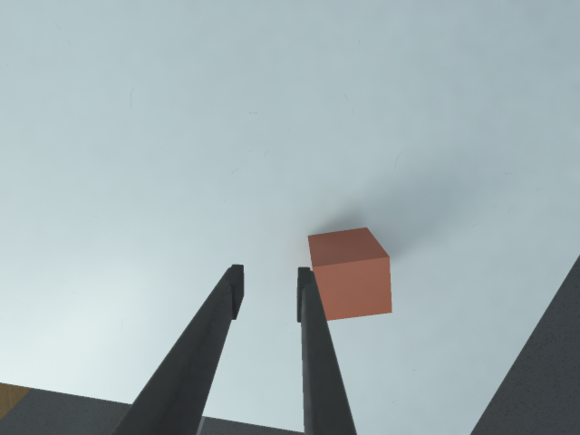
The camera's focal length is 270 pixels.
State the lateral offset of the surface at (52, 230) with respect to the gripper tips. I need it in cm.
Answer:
Left: 21 centimeters.
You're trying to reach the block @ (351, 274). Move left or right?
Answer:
Right.
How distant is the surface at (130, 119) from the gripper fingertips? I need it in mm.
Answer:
180 millimeters.
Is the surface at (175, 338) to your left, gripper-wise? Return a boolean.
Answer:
True
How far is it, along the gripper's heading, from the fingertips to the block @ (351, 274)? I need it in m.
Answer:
0.04 meters.
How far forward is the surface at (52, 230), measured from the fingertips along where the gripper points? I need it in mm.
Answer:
101 millimeters.
